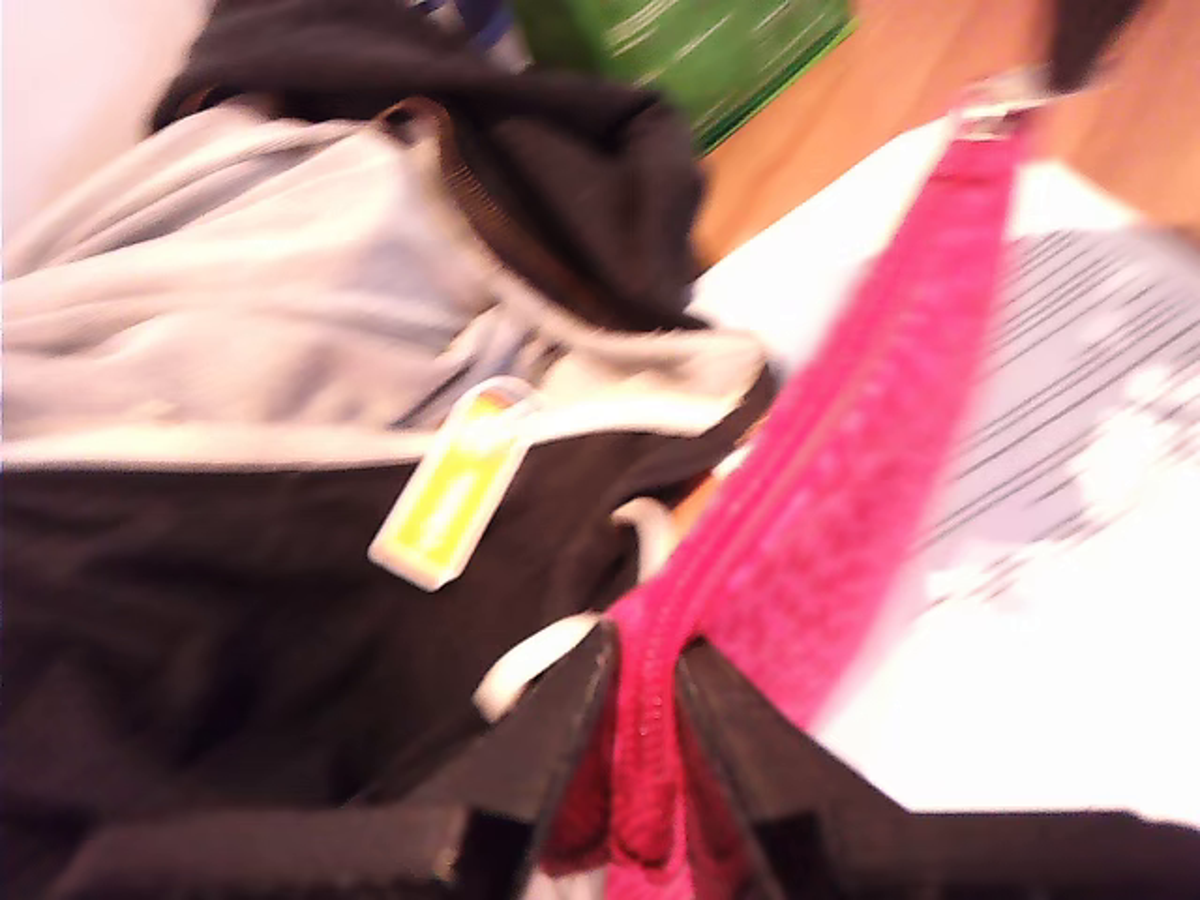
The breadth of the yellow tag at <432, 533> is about 4.0 cm.
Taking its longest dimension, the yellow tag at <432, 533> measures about 11.3 cm.
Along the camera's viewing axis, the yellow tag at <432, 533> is 38.0 cm out.
